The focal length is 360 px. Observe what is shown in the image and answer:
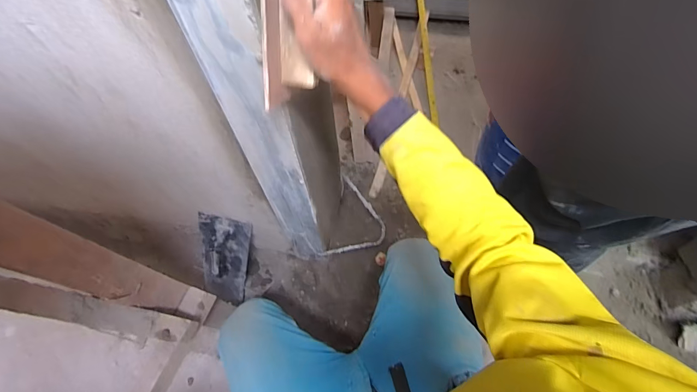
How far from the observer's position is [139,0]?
34.7cm

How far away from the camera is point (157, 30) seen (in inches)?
14.75

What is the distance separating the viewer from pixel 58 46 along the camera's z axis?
41.9 centimetres

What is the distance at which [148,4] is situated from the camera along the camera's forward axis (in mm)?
350

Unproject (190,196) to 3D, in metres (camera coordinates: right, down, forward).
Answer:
(-0.323, 0.002, 0.744)

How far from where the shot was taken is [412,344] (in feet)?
2.010

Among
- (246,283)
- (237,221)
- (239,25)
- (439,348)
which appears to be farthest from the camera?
(246,283)

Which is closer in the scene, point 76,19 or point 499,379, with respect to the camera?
point 499,379

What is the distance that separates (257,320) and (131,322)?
189 mm

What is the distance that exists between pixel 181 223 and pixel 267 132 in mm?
549

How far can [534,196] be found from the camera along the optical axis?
661mm

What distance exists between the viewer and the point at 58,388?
83.9 cm

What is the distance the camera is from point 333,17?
331mm

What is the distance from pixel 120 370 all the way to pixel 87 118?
0.637 metres

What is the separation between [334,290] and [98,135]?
607 millimetres

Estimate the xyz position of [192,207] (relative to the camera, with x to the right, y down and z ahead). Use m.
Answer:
(-0.341, 0.025, 0.791)

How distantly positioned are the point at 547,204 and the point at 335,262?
0.508m

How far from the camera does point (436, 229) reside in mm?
392

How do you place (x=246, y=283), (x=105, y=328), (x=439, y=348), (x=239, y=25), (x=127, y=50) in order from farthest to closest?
(x=246, y=283), (x=439, y=348), (x=105, y=328), (x=127, y=50), (x=239, y=25)

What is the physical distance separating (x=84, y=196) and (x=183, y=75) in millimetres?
597

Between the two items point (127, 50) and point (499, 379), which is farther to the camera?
point (127, 50)

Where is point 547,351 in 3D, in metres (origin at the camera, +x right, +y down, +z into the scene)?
(0.152, 0.119, 0.276)

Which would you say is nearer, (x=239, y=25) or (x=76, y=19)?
(x=239, y=25)
